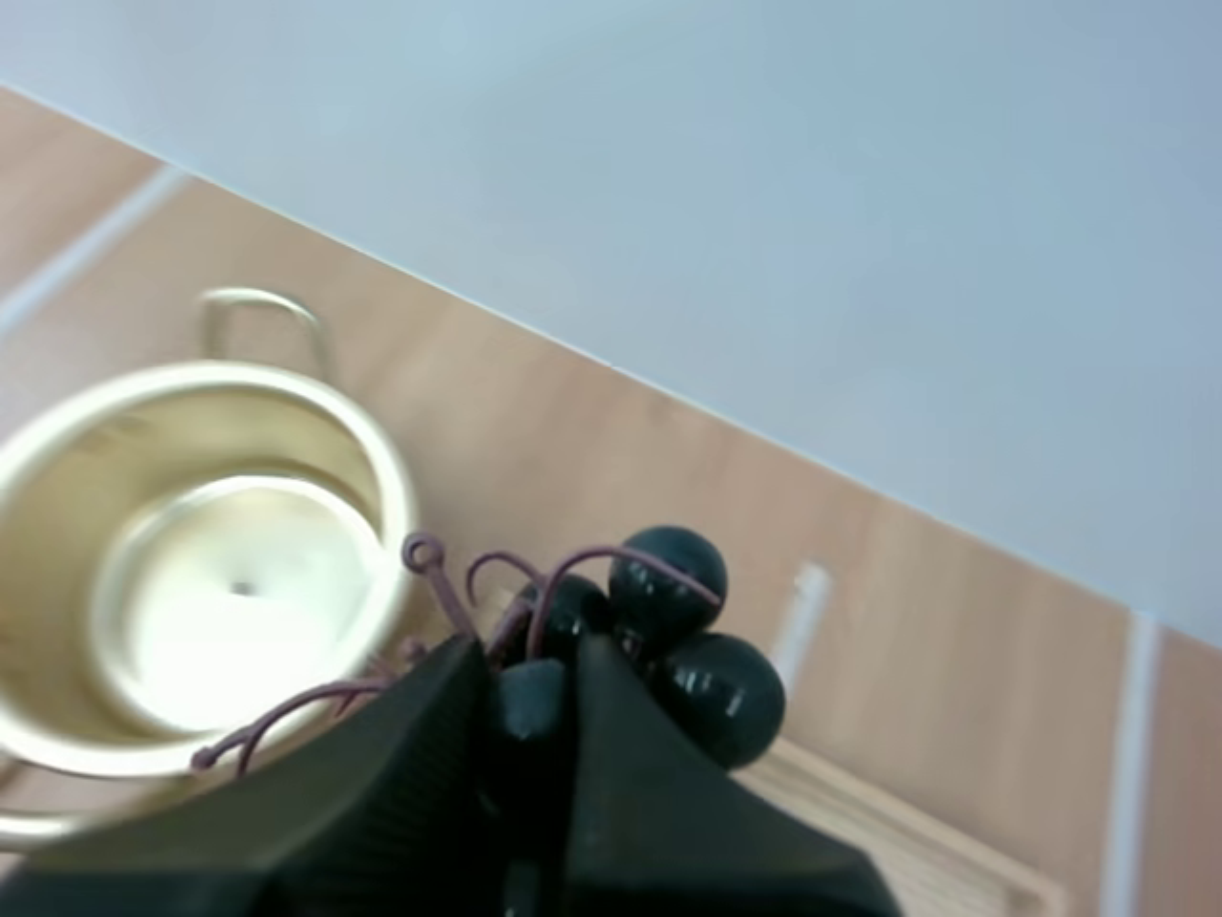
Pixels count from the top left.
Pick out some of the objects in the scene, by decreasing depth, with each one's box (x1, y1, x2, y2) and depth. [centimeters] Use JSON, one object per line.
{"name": "wooden tray", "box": [737, 739, 1069, 917], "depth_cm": 31.8}
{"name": "gold metal pot", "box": [0, 288, 416, 778], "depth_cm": 29.9}

